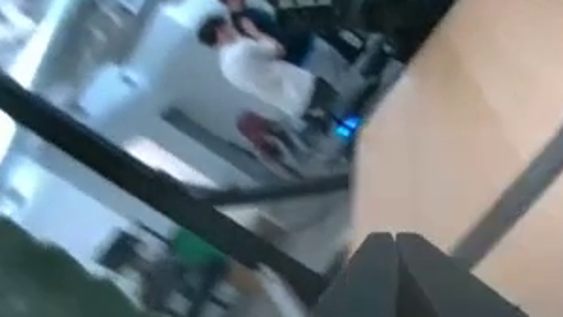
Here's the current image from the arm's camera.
(1) In the actual world, point 445,204 is how far from point 260,250, in inches?
Solution: It's about 22.7 inches.
(2) What's the distance to point 317,12 from the camera position, in inches?
Solution: It's 22.9 inches away.
(3) distance camera point 558,106
Measure in inches.
Solution: It's roughly 8.8 inches from the lens.
(4) Distance between point 302,193 and point 130,157 please
Measure in inches.
Solution: Straight line: 8.9 inches.
(5) Please determine how far apart point 317,12 and point 422,300 are. Measure in inches.
Solution: Somewhere around 20.8 inches.
